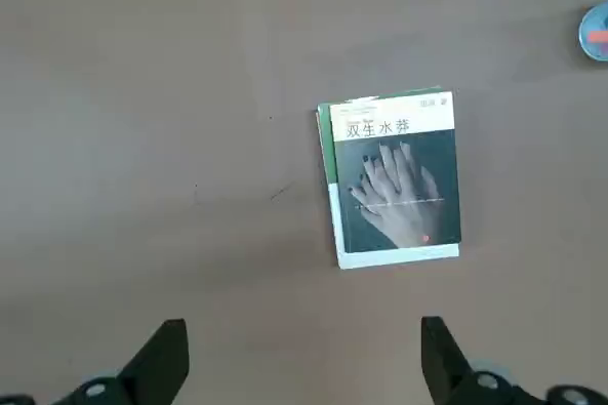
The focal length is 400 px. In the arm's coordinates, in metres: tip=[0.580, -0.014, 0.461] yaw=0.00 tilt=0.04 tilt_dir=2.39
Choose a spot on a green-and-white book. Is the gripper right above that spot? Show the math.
Green-and-white book: pixel (329, 161)
Spot straight below the gripper: (333, 192)
Offset right in the image ≈ -0.004 m
Offset up in the image ≈ 0.044 m
Image right, in the arm's axes = (cos(yaw), sin(yaw)) = (cos(0.00), sin(0.00)) = (1.000, 0.000)
Image up, in the arm's axes = (-sin(yaw), cos(yaw)) = (0.000, 1.000)
Move = offset right × image right + offset up × image up = -0.004 × (1.000, 0.000) + 0.044 × (0.000, 1.000) = (-0.004, 0.044) m
Target = tip + move = (0.580, -0.014) + (-0.004, 0.044) = (0.576, 0.030) m
Distance to move = √((-0.004)² + 0.044²) = 0.044 m
Lined up (within 0.02 m)? 0.044 ≥ 0.02, so no
